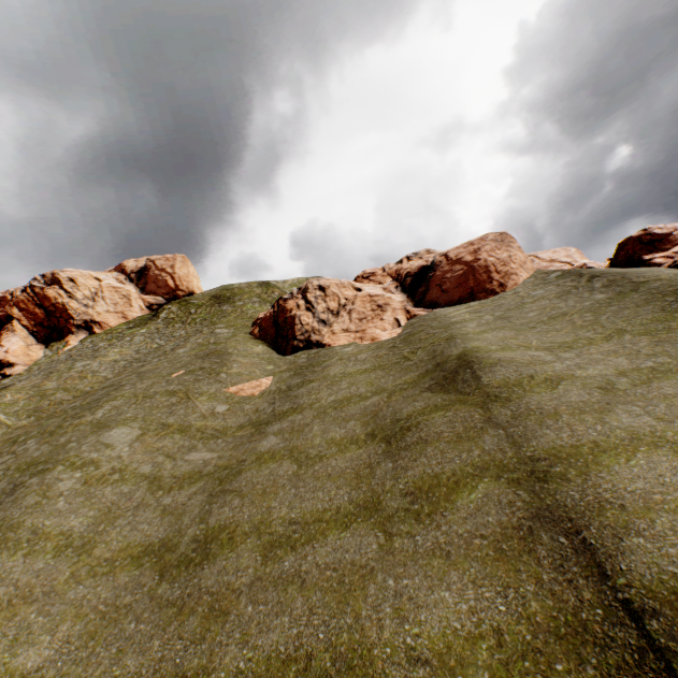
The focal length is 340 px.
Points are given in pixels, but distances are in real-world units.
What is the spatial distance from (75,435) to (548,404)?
69.1ft

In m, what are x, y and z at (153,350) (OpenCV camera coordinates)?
(-19.47, 1.25, 36.03)

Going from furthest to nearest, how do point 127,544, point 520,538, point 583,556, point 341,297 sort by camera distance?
point 341,297 → point 127,544 → point 520,538 → point 583,556

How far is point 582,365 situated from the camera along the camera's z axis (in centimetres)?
1071

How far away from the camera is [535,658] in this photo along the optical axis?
4.47 m

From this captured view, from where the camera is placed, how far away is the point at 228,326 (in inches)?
1485

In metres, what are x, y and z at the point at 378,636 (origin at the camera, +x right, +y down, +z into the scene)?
(0.63, 4.74, 5.49)

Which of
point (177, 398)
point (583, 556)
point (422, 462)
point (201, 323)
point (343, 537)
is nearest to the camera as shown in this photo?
point (583, 556)

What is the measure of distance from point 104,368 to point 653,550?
3754cm

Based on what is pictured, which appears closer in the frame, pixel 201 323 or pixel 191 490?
pixel 191 490

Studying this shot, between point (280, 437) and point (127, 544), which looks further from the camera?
point (280, 437)

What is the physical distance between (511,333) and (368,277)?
1548 inches

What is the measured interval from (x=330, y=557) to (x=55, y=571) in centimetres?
840

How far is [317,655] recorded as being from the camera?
18.3ft

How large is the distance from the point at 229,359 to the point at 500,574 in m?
23.0

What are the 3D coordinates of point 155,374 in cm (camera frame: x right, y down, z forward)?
(-1368, 265, 2562)

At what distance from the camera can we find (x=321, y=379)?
1823 centimetres

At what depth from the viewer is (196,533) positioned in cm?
979

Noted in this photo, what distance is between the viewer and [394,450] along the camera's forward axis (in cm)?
996

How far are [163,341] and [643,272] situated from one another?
40760 mm

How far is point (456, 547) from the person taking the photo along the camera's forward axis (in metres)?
6.41

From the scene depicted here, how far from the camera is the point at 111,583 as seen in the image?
9036 mm

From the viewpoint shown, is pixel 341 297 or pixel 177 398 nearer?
pixel 177 398
